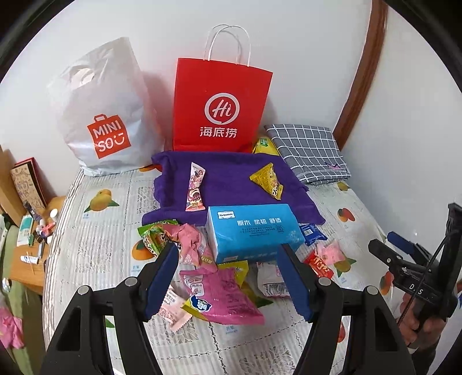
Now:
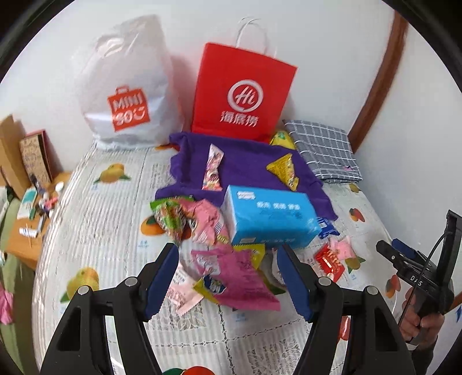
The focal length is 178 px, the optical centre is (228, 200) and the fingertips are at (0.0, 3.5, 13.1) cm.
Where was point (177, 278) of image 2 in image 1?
[168, 299]
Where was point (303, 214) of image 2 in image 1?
[285, 226]
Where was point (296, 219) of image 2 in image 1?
[278, 233]
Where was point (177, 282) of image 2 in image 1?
[168, 303]
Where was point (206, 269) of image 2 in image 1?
[192, 290]
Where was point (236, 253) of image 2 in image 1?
[220, 272]
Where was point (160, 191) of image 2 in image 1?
[146, 217]
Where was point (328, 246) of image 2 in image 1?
[315, 252]
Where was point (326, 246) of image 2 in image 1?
[313, 253]
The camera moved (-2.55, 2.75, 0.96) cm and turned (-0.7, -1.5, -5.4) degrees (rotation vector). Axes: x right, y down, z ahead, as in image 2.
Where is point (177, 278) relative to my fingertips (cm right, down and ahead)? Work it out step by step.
In image 1: (168, 299)
Lens distortion: too large to triangulate
Estimated depth: about 20.2 cm
Right of the camera: about -6.4 cm
Down from the camera: about 9.8 cm
Offset = (right, down, depth) - fingertips = (-6.4, 9.8, 20.2) - (0.0, 3.5, 13.1) = (-6.4, 6.3, 7.1) cm
If I closed now, would that point be between the fingertips? no
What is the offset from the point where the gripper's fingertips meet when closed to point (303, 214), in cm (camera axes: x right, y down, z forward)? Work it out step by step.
In image 1: (285, 226)
Lens distortion: too large to triangulate
Estimated depth: about 27.7 cm
Right of the camera: about 12.6 cm
Down from the camera: about 2.3 cm
Offset = (right, down, depth) - fingertips = (12.6, 2.3, 27.7) - (0.0, 3.5, 13.1) = (12.6, -1.2, 14.6) cm
If I closed now, would that point be between the fingertips? no
